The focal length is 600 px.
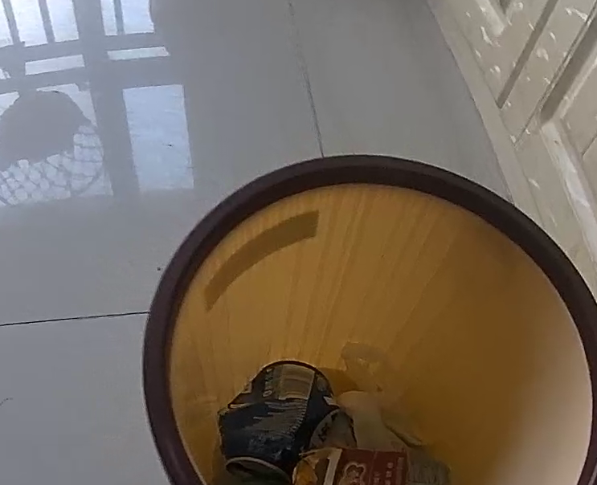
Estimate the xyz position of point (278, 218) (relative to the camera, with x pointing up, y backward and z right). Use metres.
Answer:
(0.014, -0.350, -0.012)

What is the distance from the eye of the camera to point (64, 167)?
65.9cm

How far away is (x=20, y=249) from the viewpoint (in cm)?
59.3

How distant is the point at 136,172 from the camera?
2.175ft

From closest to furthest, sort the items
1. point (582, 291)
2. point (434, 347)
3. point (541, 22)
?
point (582, 291) → point (434, 347) → point (541, 22)

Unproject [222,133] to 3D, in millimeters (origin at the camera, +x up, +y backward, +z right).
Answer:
(132, -708, -88)

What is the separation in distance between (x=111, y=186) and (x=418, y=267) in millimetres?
387

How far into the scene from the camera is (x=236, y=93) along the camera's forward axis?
74.9cm

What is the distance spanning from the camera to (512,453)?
14.11 inches

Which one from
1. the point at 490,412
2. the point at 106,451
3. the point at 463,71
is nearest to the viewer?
the point at 490,412

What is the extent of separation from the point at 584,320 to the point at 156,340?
23.1 centimetres

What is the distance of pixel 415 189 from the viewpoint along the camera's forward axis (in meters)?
0.353

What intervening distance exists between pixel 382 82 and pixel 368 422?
489mm

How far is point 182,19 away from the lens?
0.833m

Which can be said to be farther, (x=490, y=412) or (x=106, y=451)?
(x=106, y=451)

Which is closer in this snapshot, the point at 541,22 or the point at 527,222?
the point at 527,222

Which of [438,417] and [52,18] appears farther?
[52,18]

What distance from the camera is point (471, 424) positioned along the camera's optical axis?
16.70 inches

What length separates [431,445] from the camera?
1.597 ft

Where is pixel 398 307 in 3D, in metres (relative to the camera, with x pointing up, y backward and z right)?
(-0.048, -0.441, 0.074)

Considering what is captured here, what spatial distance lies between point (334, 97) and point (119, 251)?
1.119ft

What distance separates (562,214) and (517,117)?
5.55 inches

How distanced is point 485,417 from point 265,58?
571 mm
